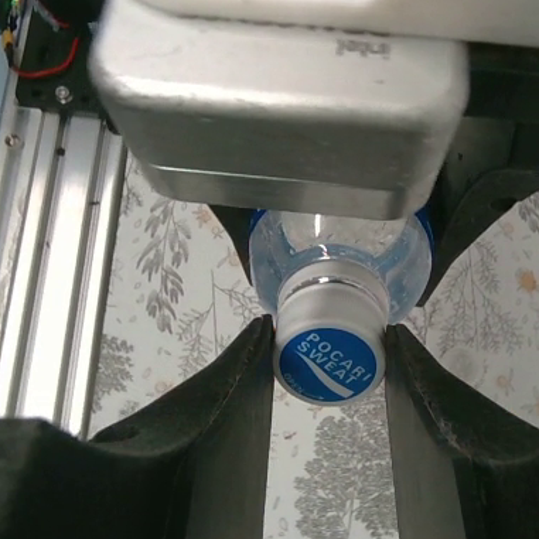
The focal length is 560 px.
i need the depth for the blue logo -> 5.5 inches
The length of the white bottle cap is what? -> 1.5 inches
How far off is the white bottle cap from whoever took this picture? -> 5.5 inches
